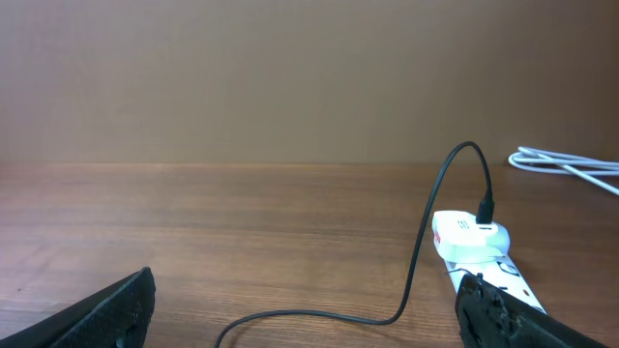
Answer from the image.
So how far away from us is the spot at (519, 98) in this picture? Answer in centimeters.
55.2 centimeters
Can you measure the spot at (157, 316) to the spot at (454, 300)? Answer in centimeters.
30.4 centimeters
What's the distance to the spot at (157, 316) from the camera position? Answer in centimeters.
31.6 centimeters
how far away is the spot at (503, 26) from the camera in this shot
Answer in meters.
0.506 meters
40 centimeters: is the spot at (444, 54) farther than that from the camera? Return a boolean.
True
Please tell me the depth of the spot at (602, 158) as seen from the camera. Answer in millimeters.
584 millimeters
